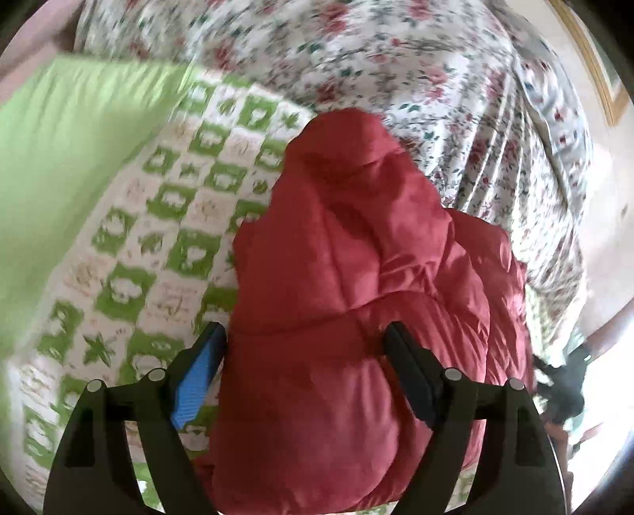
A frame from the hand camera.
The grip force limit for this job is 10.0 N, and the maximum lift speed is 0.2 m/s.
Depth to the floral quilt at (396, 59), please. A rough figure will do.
20 cm.
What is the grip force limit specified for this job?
The grip force limit is 10.0 N.
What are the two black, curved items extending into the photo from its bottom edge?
The gripper's fingers
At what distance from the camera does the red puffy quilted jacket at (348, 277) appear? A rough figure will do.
11 cm.
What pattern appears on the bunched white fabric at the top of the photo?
It has a floral pattern with reddish flowers and green leaves.
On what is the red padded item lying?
On the green-and-white checked fabric
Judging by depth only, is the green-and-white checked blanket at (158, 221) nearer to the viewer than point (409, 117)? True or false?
True.
